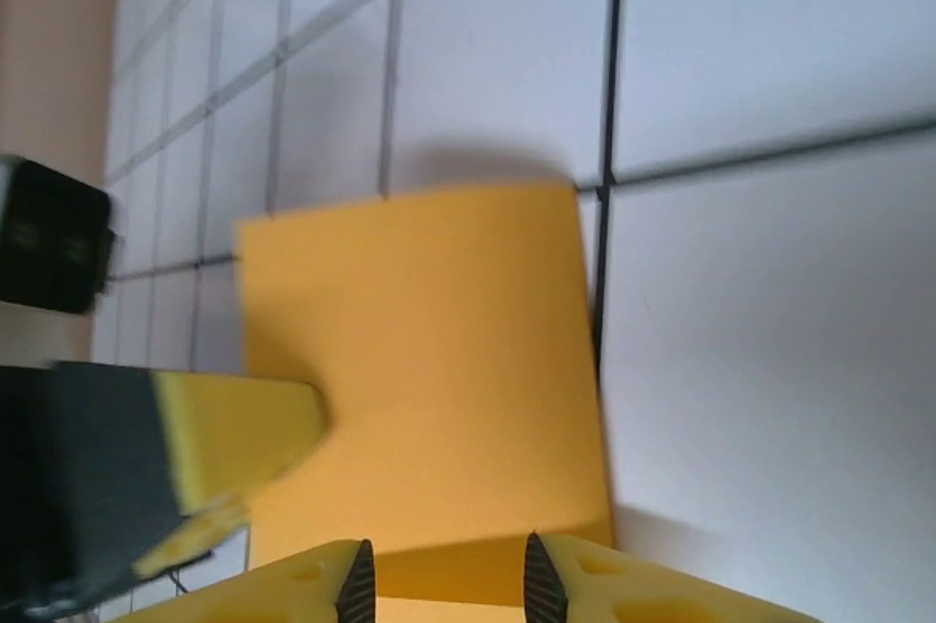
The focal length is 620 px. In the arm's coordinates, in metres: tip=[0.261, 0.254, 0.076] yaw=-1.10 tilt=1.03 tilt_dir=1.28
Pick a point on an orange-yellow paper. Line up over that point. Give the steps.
Orange-yellow paper: at (429, 310)
Going straight down, the gripper lands at: (681, 526)
Offset right in the picture ≈ -0.048 m
Offset up in the picture ≈ 0.053 m
Picture right, in the arm's axes = (cos(yaw), sin(yaw)) = (cos(-1.10), sin(-1.10)) = (0.454, -0.891)
Picture up, in the arm's axes = (-sin(yaw), cos(yaw)) = (0.891, 0.454)
Move = offset right × picture right + offset up × picture up = -0.048 × (0.454, -0.891) + 0.053 × (0.891, 0.454) = (0.025, 0.067) m
Target = tip + move = (0.261, 0.254) + (0.025, 0.067) = (0.286, 0.321) m
Length of the move = √(0.025² + 0.067²) = 0.072 m
Lined up before moving (within 0.02 m)? 0.072 ≥ 0.02, so no
